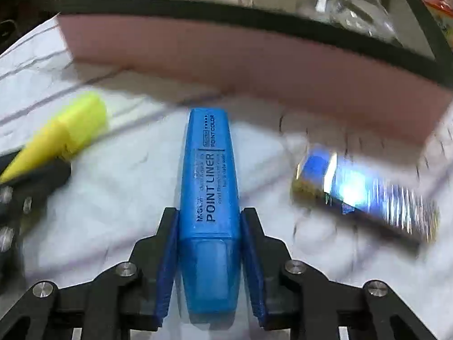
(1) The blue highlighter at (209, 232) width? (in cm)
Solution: Around 2.3cm.
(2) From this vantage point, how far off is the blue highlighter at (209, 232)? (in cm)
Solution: Around 10.0cm.
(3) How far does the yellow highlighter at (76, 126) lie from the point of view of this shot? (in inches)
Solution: Around 5.5in.
